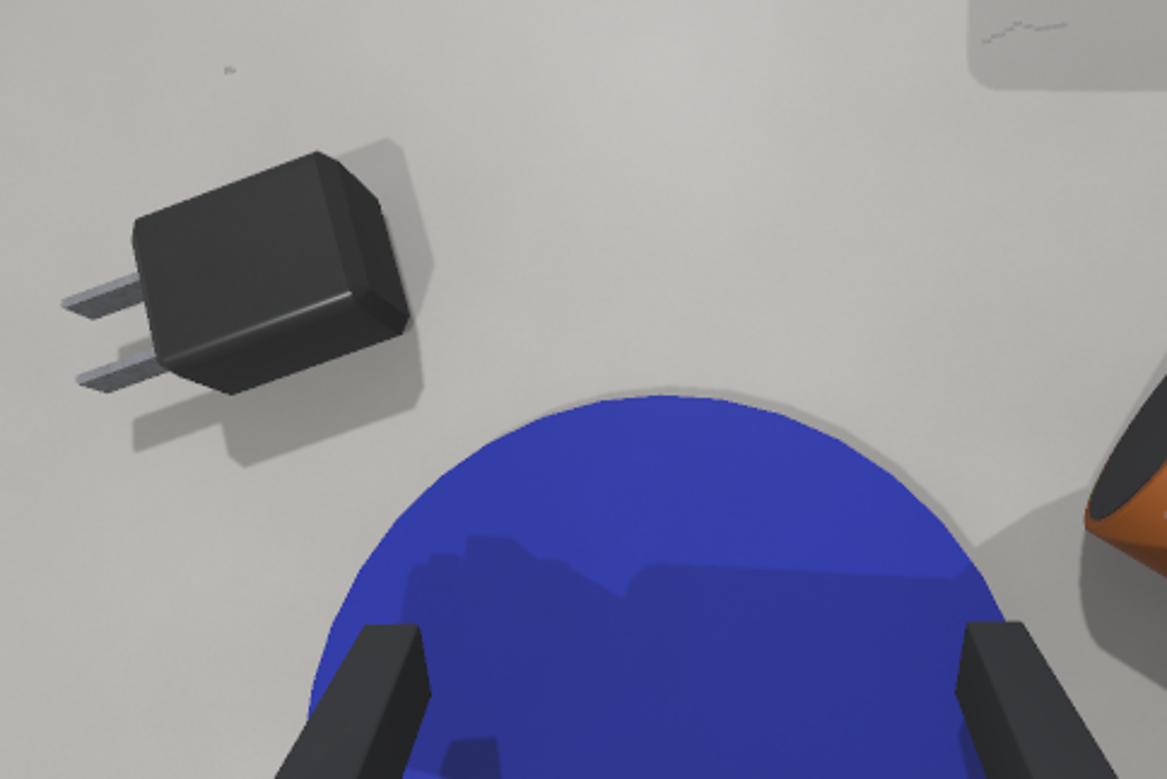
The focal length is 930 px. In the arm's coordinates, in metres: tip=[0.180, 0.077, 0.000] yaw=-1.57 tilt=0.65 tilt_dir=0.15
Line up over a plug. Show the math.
Plug: at (256, 280)
Going straight down, the gripper lands at: (704, 653)
Offset right in the image: about -0.062 m
Offset up in the image: about 0.052 m
Image right, in the arm's axes = (cos(yaw), sin(yaw)) = (cos(-1.57), sin(-1.57)) = (0.001, -1.000)
Image up, in the arm's axes = (-sin(yaw), cos(yaw)) = (1.000, 0.001)
Move = offset right * image right + offset up * image up = -0.062 * (0.001, -1.000) + 0.052 * (1.000, 0.001) = (0.052, 0.062) m
New position = tip + move = (0.180, 0.077) + (0.052, 0.062) = (0.232, 0.139) m
Distance to move = sqrt(0.052^2 + 0.062^2) = 0.081 m
Lined up before moving (within 0.02 m)? 0.081 >= 0.02, so no
